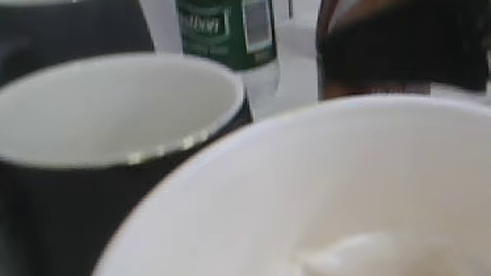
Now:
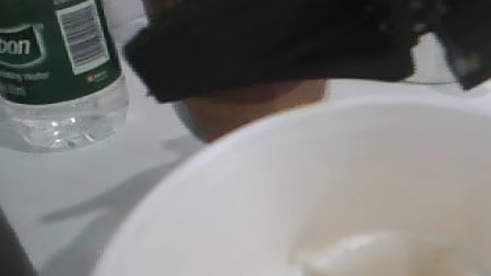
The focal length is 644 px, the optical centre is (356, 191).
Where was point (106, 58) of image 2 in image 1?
[270, 42]
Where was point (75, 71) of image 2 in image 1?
[248, 49]
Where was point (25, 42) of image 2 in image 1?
[216, 22]
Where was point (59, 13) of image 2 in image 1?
[244, 2]
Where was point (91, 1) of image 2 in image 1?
out of view
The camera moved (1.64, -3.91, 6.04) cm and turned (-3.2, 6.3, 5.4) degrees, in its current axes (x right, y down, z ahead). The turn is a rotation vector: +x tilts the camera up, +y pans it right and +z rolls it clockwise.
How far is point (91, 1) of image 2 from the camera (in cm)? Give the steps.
Same point in image 1: out of view, so can't triangulate
Depth ≈ 28.9 cm
